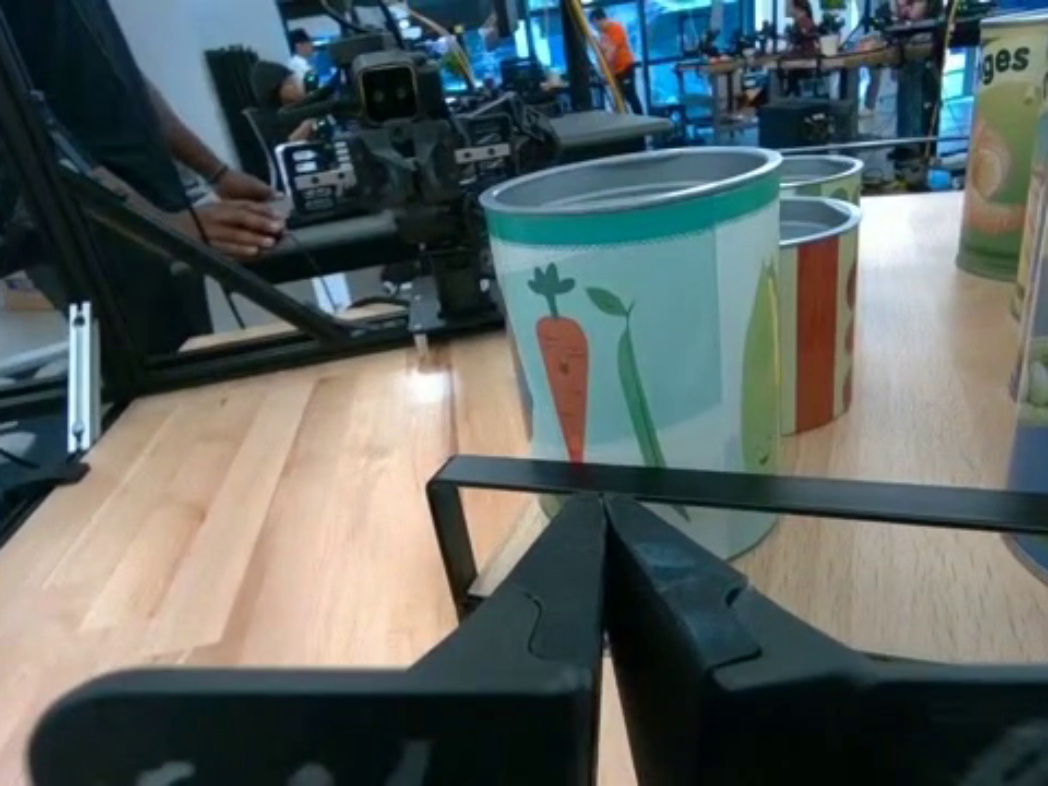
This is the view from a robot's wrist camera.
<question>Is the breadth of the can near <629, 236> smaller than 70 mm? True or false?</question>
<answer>True</answer>
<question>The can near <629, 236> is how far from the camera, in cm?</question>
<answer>The can near <629, 236> sits 13.3 cm from the camera.</answer>
